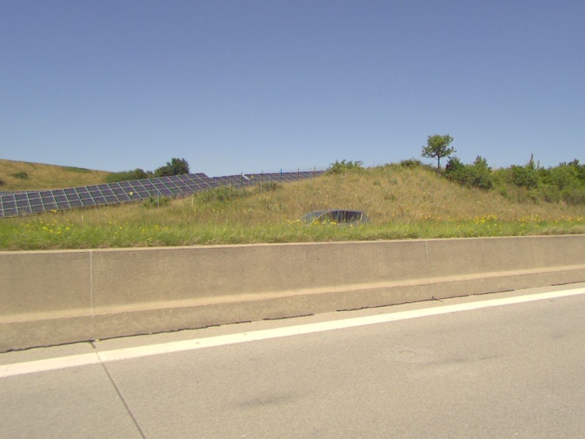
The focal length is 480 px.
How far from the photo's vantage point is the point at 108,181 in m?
49.4

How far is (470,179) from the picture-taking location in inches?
2246

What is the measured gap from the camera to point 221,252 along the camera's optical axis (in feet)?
19.6

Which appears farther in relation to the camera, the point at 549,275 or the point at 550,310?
the point at 549,275

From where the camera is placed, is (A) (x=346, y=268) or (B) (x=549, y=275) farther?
(B) (x=549, y=275)

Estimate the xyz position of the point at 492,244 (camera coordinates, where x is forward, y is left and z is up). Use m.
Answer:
(8.65, -3.60, -0.43)

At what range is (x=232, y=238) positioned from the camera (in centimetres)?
629

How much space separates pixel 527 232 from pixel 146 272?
7280mm

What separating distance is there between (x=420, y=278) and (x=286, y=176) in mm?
37460

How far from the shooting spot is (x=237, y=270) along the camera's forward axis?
6.01m

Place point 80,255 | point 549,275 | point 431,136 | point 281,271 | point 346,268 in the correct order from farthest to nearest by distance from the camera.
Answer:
1. point 431,136
2. point 549,275
3. point 346,268
4. point 281,271
5. point 80,255

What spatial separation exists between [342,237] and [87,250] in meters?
3.56

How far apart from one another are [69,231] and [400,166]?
51.1 m

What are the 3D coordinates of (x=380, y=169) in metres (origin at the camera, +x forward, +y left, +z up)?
(51.27, -9.43, 5.21)

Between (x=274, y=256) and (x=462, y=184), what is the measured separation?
5309 centimetres

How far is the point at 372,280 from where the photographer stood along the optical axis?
7172mm

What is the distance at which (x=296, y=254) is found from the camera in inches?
257

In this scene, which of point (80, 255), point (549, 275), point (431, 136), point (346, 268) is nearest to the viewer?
point (80, 255)

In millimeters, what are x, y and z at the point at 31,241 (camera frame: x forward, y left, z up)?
(5124, 2815, -229)

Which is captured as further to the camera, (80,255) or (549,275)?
(549,275)

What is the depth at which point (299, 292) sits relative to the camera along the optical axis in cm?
640

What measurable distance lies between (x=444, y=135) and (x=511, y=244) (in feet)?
161

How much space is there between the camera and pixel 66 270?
5.05 metres
